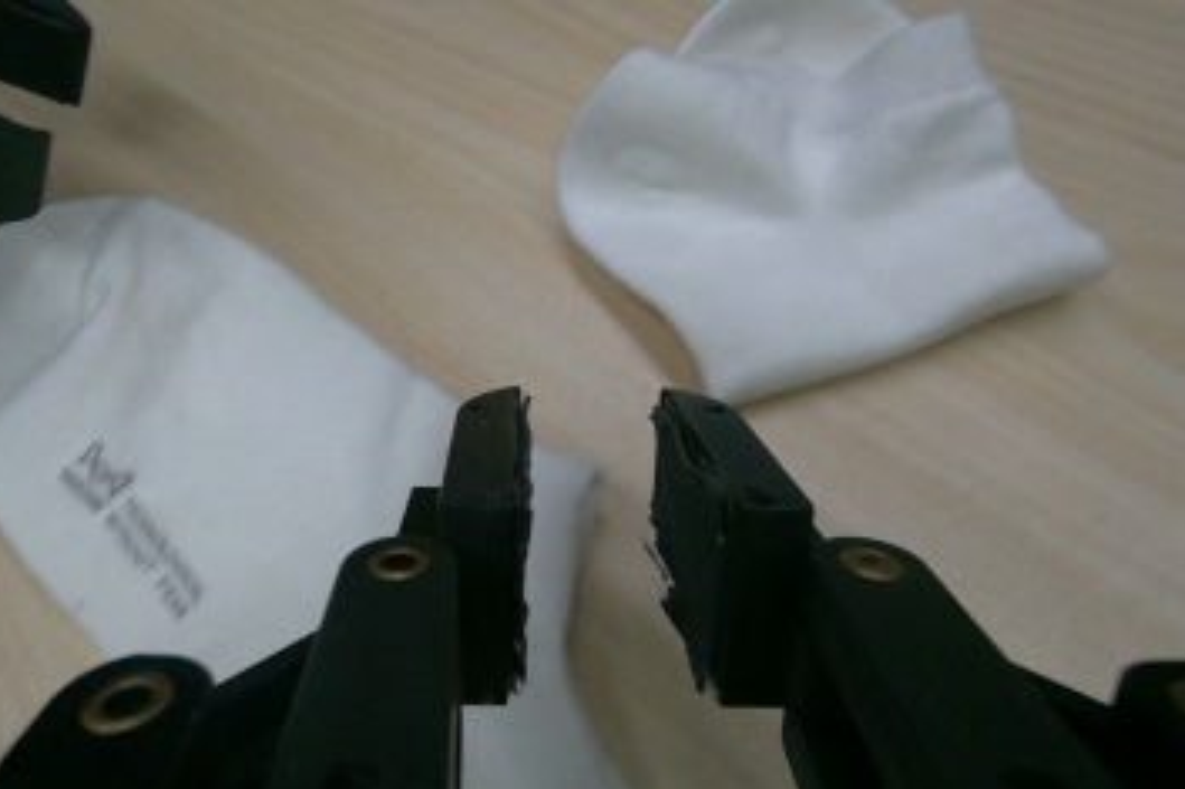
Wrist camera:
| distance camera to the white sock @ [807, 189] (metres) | 0.154 |
